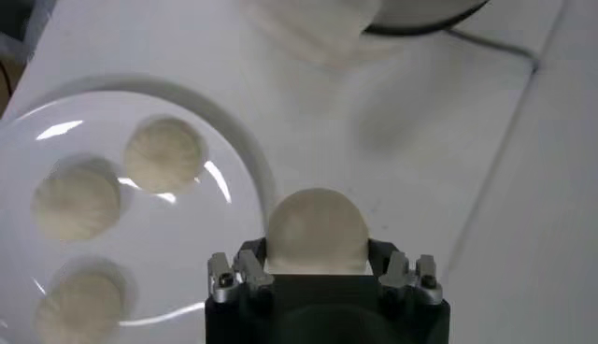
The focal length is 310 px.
| true distance the plate near (173, 228) to the round off-white dough bun near (163, 151) | 0.10 meters |
